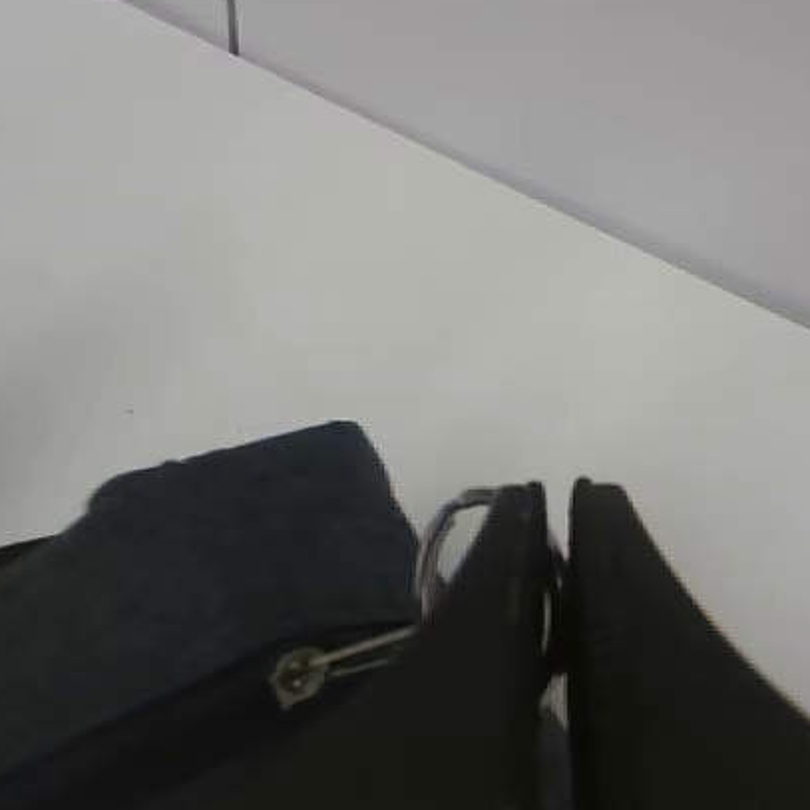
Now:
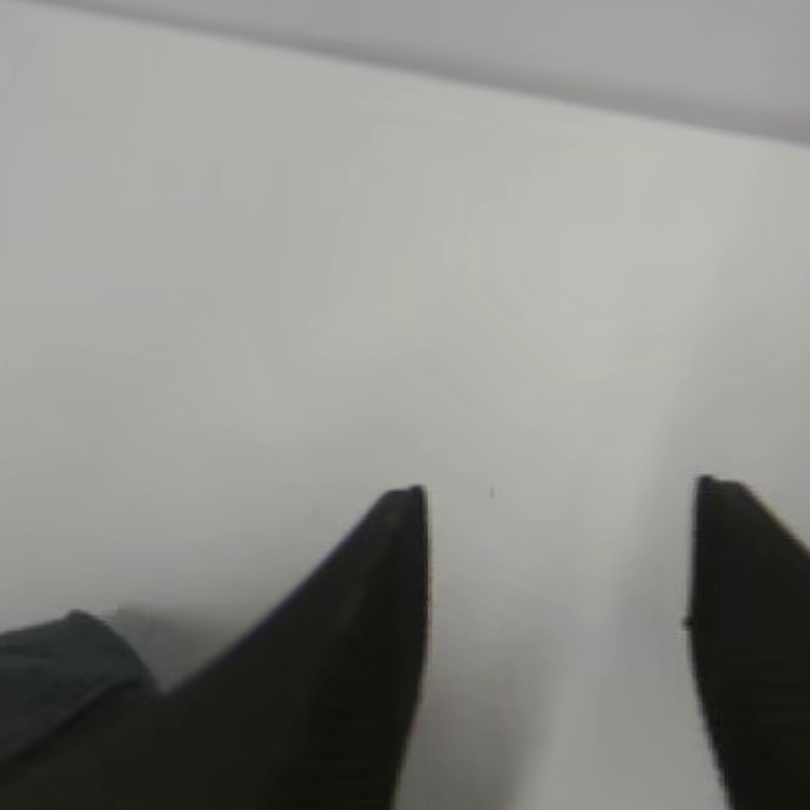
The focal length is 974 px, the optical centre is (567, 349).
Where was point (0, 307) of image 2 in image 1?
[229, 321]
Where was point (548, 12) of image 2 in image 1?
[714, 208]
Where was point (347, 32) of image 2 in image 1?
[536, 172]
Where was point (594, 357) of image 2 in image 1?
[714, 479]
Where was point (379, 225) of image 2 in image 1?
[548, 333]
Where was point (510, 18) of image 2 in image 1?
[680, 202]
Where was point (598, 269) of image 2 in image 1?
[719, 411]
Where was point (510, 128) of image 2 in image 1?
[655, 282]
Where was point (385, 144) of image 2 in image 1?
[555, 268]
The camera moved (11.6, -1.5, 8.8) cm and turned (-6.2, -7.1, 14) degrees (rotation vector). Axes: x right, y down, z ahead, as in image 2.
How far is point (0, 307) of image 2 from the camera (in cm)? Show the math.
Same point in image 1: (229, 321)
Lens distortion: small
With the camera's turn undone = (229, 321) rotated by (6.2, 7.1, -14) degrees = (348, 285)
Disparity in x = 348 − 0 = 348 px
Pixels from centre = 348 − 567 = -219 px
Depth = (focal length × move right − pixels from centre × move ahead) / disparity = (974 × 11.6 − (-219) × 8.8) / 348 = (11298.4 − (-1927.2)) / 348 = 13225.6 / 348 = 38.0 cm
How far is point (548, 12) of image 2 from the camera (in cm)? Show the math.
Same point in image 1: (714, 208)
Lens distortion: small
With the camera's turn undone = (714, 208) rotated by (6.2, 7.1, -14) degrees = (790, 46)
Disparity in x = 790 − 548 = 242 px
Pixels from centre = 790 − 567 = 223 px
Depth = (focal length × move right − pixels from centre × move ahead) / disparity = (974 × 11.6 − 223 × 8.8) / 242 = (11298.4 − 1962.4) / 242 = 9336 / 242 = 38.6 cm
